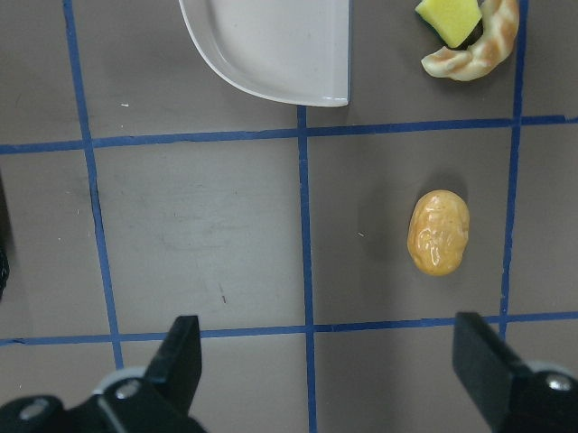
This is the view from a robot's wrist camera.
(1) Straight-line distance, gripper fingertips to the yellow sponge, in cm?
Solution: It's 38.2 cm.
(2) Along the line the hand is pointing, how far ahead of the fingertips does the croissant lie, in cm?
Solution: About 31.2 cm.
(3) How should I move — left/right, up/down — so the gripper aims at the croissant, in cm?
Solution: Approximately 15.7 cm right and 13.3 cm up.
